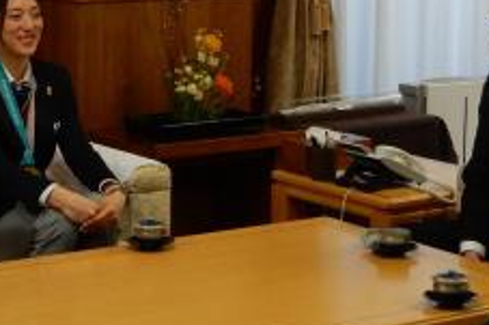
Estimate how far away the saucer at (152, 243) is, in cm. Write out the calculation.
Edges: (126, 241), (172, 242)
Real span ≈ 11.8 cm
Apparent span = √((172 - 126)² + (242 - 241)²) = 46 px
Focal length ≈ 1560 px
Distance from the camera = focal length × real span / apparent span = 1560 × 11.8 / 46 = 400.2 cm
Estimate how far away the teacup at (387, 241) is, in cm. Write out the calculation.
Edges: (364, 244), (416, 242)
Real span ≈ 12.9 cm
Apparent span = √((416 - 364)² + (244 - 242)²) = 52 px
Distance from the camera = focal length × real span / apparent span = 1560 × 12.9 / 52 = 387.0 cm
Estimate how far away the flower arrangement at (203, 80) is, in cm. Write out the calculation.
Edges: (203, 29), (203, 120)
Real span ≈ 35.7 cm
Apparent span = 120 - 29 = 91 px
Distance from the camera = focal length × real span / apparent span = 1560 × 35.7 / 91 = 612.0 cm
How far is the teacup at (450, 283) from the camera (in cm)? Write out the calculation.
Edges: (431, 283), (470, 283)
Real span ≈ 8.8 cm
Apparent span = 470 - 431 = 39 px
Distance from the camera = focal length × real span / apparent span = 1560 × 8.8 / 39 = 352.0 cm
